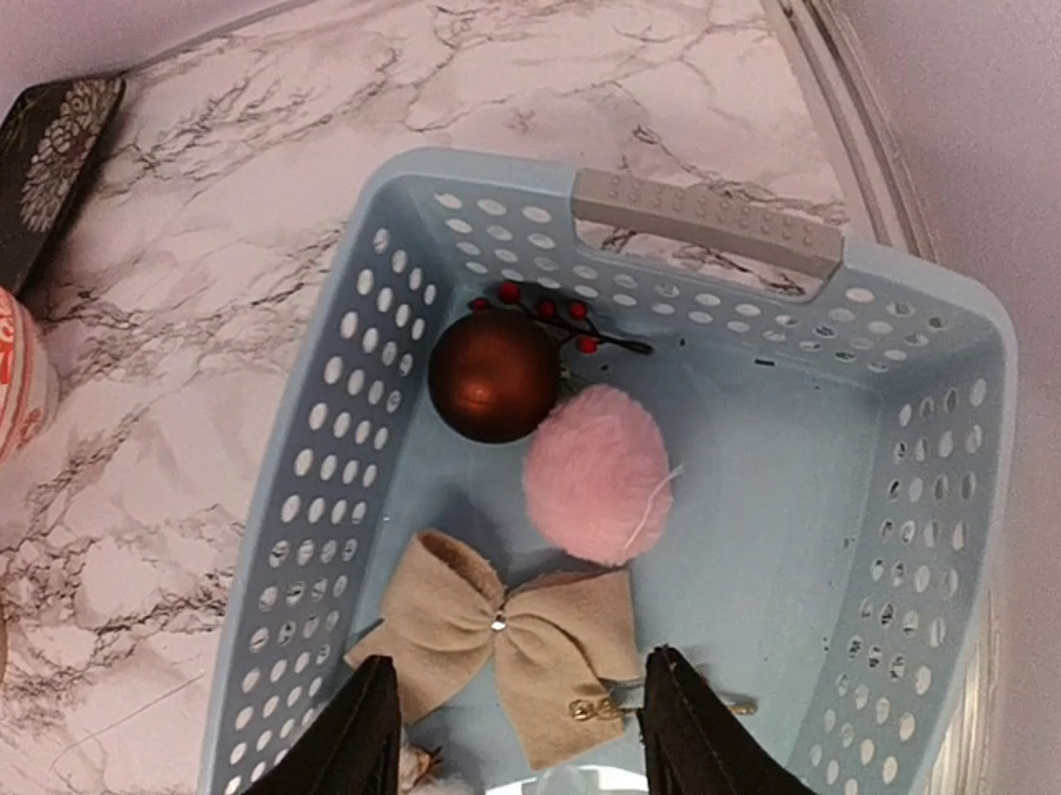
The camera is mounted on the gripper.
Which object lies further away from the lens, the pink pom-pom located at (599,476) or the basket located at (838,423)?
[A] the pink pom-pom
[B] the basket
B
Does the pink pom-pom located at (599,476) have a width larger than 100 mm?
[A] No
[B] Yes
A
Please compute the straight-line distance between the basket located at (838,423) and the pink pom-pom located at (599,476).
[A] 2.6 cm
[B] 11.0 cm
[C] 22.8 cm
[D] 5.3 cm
B
